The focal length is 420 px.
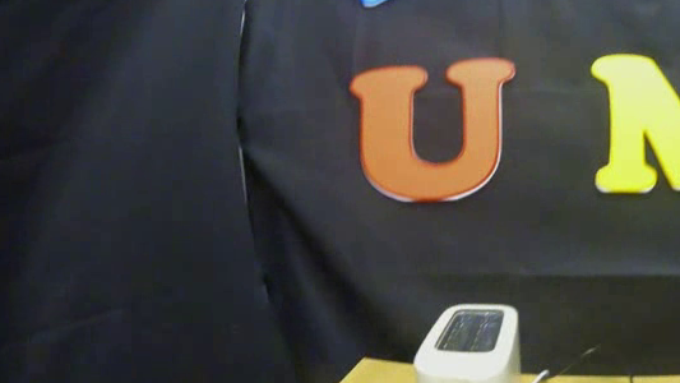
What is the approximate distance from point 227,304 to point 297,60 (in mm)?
589

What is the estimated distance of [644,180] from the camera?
1.826 ft

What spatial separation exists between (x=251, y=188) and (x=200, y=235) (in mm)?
178

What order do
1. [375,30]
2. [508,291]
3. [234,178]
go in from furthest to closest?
[234,178] → [375,30] → [508,291]

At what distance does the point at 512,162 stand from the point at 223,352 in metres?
0.721

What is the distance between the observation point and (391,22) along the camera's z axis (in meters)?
0.773

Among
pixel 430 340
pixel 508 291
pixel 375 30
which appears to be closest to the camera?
pixel 430 340

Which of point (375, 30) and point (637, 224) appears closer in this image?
point (637, 224)

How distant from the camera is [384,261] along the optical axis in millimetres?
795

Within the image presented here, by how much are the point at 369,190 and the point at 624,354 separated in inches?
24.62

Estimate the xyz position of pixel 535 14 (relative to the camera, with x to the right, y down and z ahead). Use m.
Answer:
(0.316, -0.392, 0.641)

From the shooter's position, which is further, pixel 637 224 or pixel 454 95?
pixel 454 95

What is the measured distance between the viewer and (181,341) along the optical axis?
2.440 feet

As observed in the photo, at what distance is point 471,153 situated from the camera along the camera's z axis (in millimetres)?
706

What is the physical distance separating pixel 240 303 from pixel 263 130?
1.364 feet

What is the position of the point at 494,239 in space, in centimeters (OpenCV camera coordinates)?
(27.6, 9.7, 69.0)

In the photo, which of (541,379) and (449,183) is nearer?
(541,379)

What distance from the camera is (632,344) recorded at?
56.6 cm

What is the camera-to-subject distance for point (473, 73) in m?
0.697

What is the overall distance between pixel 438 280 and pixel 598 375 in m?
0.394

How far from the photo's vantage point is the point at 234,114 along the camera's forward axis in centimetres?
90.1

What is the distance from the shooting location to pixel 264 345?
0.864 m

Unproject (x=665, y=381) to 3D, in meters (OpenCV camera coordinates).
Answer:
(0.526, 0.366, 0.453)
